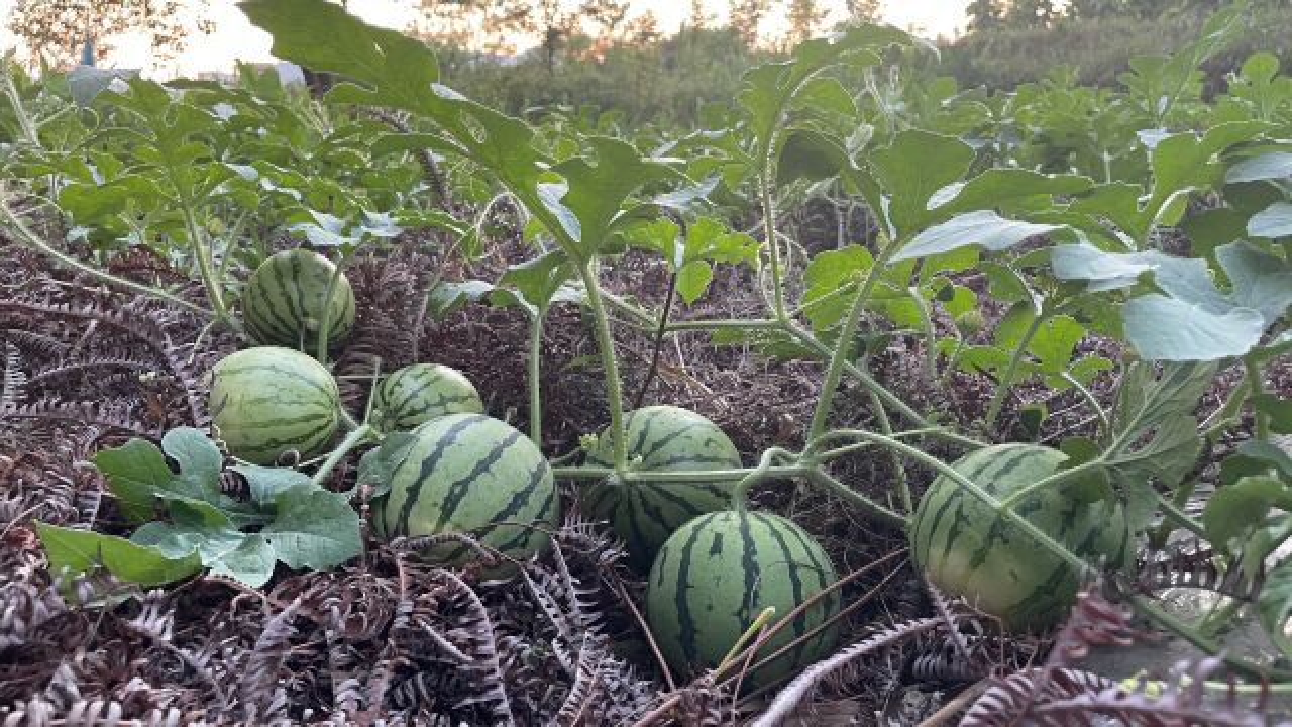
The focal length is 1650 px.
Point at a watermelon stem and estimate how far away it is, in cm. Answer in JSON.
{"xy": [992, 499], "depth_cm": 135.2}
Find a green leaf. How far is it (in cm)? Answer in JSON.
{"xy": [972, 235], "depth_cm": 133.8}
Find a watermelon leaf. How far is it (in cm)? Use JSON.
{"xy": [225, 517], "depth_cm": 133.5}
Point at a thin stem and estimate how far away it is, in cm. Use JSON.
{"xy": [673, 475], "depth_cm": 153.8}
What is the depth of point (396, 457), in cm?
150.5
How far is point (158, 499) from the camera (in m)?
1.378
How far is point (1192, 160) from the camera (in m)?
1.438
